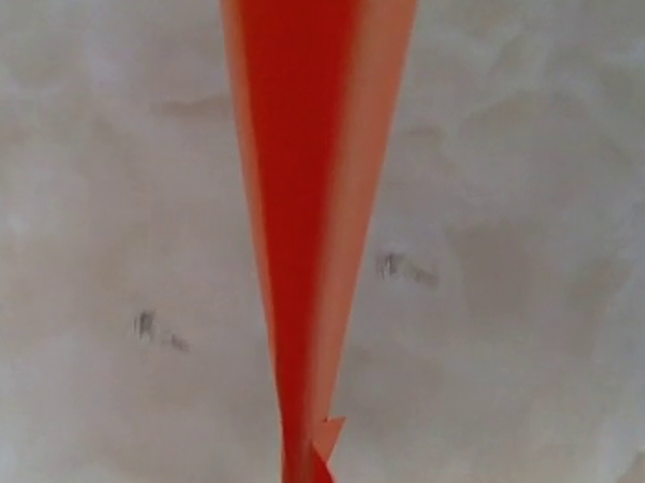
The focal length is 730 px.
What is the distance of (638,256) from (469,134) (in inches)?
1.95

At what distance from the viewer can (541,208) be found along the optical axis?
16.3 cm

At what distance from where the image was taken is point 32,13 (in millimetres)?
140

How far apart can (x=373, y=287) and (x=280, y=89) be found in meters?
0.05

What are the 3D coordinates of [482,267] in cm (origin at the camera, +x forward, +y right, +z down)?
(15.9, 3.5, 0.6)

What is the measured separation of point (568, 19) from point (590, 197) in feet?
0.13

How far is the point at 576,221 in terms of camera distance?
0.17 m

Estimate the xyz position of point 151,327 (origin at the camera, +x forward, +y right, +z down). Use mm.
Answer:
(142, -34, 17)

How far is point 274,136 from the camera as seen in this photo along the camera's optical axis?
0.15 meters

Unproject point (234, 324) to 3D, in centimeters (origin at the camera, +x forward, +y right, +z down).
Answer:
(14.6, -1.8, 1.7)

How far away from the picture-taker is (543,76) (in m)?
0.17

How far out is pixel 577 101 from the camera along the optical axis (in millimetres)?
167

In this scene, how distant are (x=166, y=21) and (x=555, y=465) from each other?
0.13m

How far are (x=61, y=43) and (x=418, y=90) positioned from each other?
0.07m

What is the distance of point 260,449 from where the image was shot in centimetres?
14.5

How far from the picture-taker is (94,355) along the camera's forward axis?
139mm

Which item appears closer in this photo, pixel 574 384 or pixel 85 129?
pixel 85 129

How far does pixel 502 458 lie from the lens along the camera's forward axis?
0.516ft

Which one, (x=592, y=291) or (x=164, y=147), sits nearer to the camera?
(x=164, y=147)

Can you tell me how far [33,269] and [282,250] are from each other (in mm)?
50

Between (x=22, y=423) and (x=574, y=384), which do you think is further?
(x=574, y=384)
